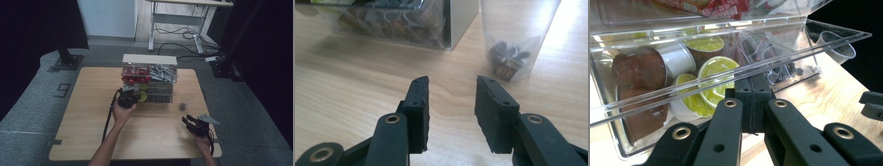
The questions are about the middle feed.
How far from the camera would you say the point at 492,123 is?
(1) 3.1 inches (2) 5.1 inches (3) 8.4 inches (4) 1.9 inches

(1) 3.1 inches

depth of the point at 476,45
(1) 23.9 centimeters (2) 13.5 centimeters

(1) 23.9 centimeters

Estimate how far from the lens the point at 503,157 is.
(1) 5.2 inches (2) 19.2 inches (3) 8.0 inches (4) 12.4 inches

(1) 5.2 inches

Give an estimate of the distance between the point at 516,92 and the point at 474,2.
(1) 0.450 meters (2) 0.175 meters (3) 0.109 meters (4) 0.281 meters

(2) 0.175 meters

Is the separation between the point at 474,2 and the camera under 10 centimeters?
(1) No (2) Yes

(1) No

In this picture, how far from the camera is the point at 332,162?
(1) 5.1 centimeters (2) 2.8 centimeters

(1) 5.1 centimeters

